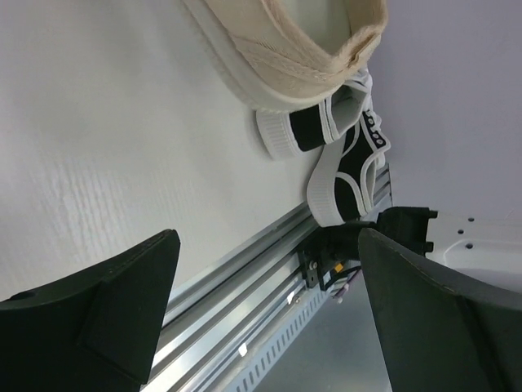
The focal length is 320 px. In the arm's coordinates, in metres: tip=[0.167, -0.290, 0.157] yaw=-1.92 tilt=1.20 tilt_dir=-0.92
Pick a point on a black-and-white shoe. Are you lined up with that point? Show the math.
Black-and-white shoe: pixel (290, 134)
Spot straight below the gripper: (114, 226)
Error right in the image ≈ 0.164 m
Error up in the image ≈ 0.091 m
Image right, in the arm's axes = (cos(yaw), sin(yaw)) = (cos(-1.92), sin(-1.92)) = (-0.342, -0.940)
Image up, in the arm's axes = (-sin(yaw), cos(yaw)) = (0.940, -0.342)
Move = error right · image right + error up · image up = 0.164 · (-0.342, -0.940) + 0.091 · (0.940, -0.342) = (0.029, -0.185) m
New position = tip + move = (0.167, -0.290) + (0.029, -0.185) = (0.196, -0.475) m
Length of the move = √(0.029² + (-0.185)²) = 0.187 m
Lined up (within 0.02 m)? 0.187 ≥ 0.02, so no
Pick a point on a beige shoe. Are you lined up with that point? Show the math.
Beige shoe: pixel (278, 69)
Spot straight below the gripper: (114, 226)
Error right in the image ≈ 0.008 m
Error up in the image ≈ 0.082 m
Image right, in the arm's axes = (cos(yaw), sin(yaw)) = (cos(-1.92), sin(-1.92)) = (-0.342, -0.940)
Image up, in the arm's axes = (-sin(yaw), cos(yaw)) = (0.940, -0.342)
Move = error right · image right + error up · image up = 0.008 · (-0.342, -0.940) + 0.082 · (0.940, -0.342) = (0.074, -0.036) m
New position = tip + move = (0.167, -0.290) + (0.074, -0.036) = (0.241, -0.326) m
Length of the move = √(0.074² + (-0.036)²) = 0.082 m
Lined up (within 0.02 m)? 0.082 ≥ 0.02, so no
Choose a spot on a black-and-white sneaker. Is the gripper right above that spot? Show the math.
Black-and-white sneaker: pixel (339, 191)
Spot straight below the gripper: (114, 226)
Error right in the image ≈ 0.273 m
Error up in the image ≈ 0.033 m
Image right, in the arm's axes = (cos(yaw), sin(yaw)) = (cos(-1.92), sin(-1.92)) = (-0.342, -0.940)
Image up, in the arm's axes = (-sin(yaw), cos(yaw)) = (0.940, -0.342)
Move = error right · image right + error up · image up = 0.273 · (-0.342, -0.940) + 0.033 · (0.940, -0.342) = (-0.062, -0.268) m
New position = tip + move = (0.167, -0.290) + (-0.062, -0.268) = (0.105, -0.558) m
Length of the move = √((-0.062)² + (-0.268)²) = 0.275 m
Lined up (within 0.02 m)? 0.275 ≥ 0.02, so no
